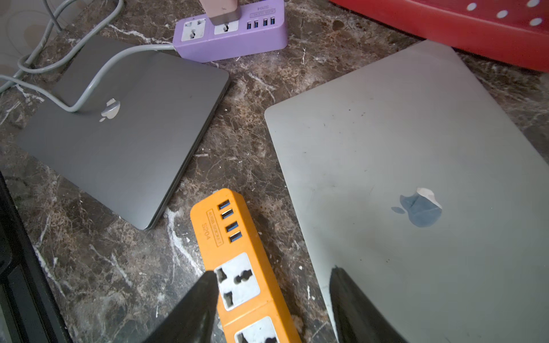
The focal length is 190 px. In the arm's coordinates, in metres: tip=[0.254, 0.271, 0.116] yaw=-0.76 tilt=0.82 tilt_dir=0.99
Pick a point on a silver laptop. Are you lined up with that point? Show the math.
Silver laptop: at (416, 178)
Where the gripper would land if lowered vertically: (293, 261)
Offset right in the image ≈ 0.116 m
Offset up in the image ≈ 0.069 m
Image right, in the arm's axes = (cos(yaw), sin(yaw)) = (cos(-0.76), sin(-0.76)) = (0.725, -0.689)
Image up, in the arm's axes = (-sin(yaw), cos(yaw)) = (0.689, 0.725)
Move = offset right × image right + offset up × image up = 0.116 × (0.725, -0.689) + 0.069 × (0.689, 0.725) = (0.132, -0.030) m
Target = tip + move = (0.254, 0.271) + (0.132, -0.030) = (0.386, 0.241) m
Length of the move = √(0.132² + (-0.030)²) = 0.135 m
Lined up (within 0.02 m)? 0.135 ≥ 0.02, so no
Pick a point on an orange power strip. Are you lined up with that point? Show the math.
Orange power strip: at (237, 261)
Where the gripper would land if lowered vertically: (293, 261)
Offset right in the image ≈ -0.047 m
Offset up in the image ≈ 0.000 m
Image right, in the arm's axes = (cos(yaw), sin(yaw)) = (cos(-0.76), sin(-0.76)) = (0.725, -0.689)
Image up, in the arm's axes = (-sin(yaw), cos(yaw)) = (0.689, 0.725)
Move = offset right × image right + offset up × image up = -0.047 × (0.725, -0.689) + 0.000 × (0.689, 0.725) = (-0.034, 0.032) m
Target = tip + move = (0.254, 0.271) + (-0.034, 0.032) = (0.220, 0.303) m
Length of the move = √((-0.034)² + 0.032²) = 0.047 m
Lined up (within 0.02 m)? 0.047 ≥ 0.02, so no
